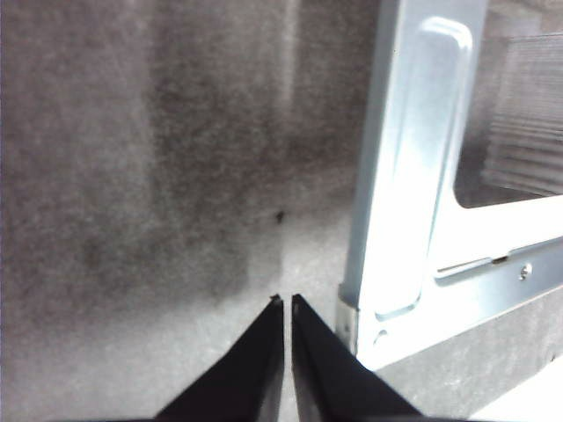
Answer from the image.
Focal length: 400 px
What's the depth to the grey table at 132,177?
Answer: 10.1 centimetres, roughly.
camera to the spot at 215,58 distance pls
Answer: Around 10.4 centimetres.
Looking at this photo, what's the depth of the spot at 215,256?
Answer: About 12.1 centimetres.
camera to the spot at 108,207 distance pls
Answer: 10.0 centimetres, roughly.
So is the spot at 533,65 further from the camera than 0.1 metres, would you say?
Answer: yes
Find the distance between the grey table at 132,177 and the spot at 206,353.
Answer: About 6.3 centimetres, straight-line.
